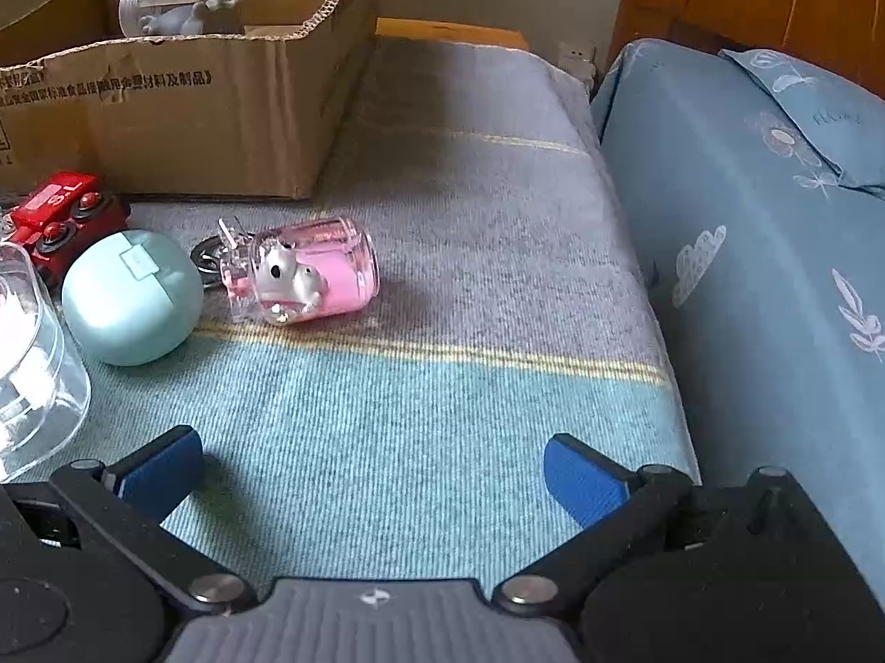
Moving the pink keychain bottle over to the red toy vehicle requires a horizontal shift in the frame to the left.
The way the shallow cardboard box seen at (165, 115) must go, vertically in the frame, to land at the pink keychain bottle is down.
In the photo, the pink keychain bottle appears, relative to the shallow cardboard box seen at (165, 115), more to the right.
